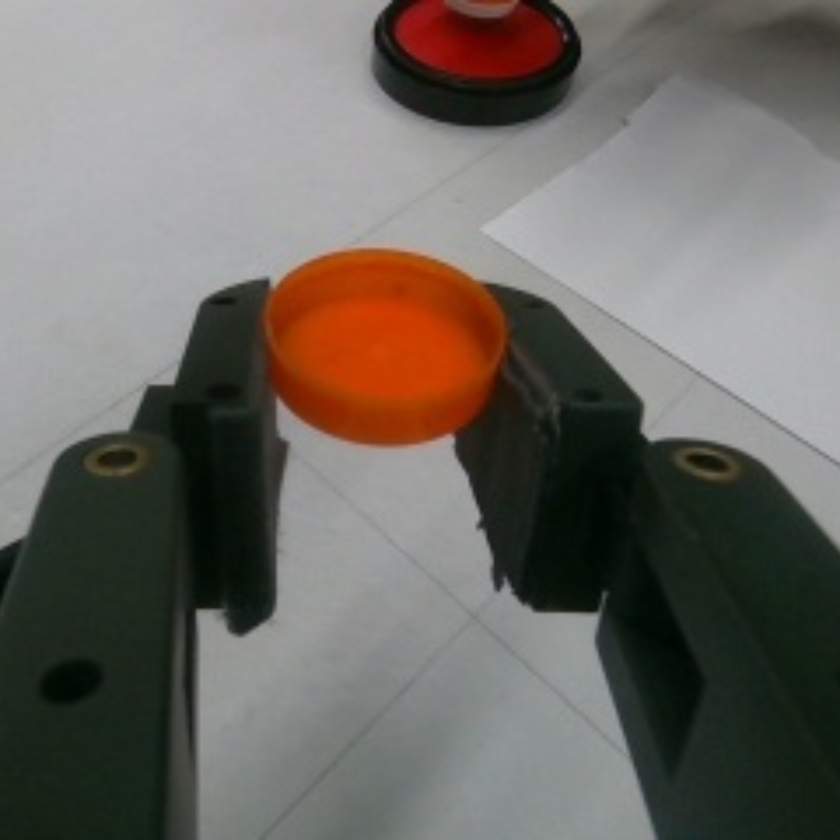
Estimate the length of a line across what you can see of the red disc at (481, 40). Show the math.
True span ≈ 5.4 cm
Edge pixels: (396, 37), (560, 44)
Apparent span = √((560 - 396)² + (44 - 37)²) = 164 px
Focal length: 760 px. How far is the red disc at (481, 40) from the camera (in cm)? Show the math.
Depth = focal length × true span / apparent span = 760 × 5.4 / 164 = 25.0 cm
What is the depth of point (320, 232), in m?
0.216
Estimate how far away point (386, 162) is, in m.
0.234
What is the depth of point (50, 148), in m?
0.235
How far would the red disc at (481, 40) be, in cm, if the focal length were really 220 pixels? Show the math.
Depth = focal length × true span / apparent span = 220 × 5.4 / 164 = 7.2 cm
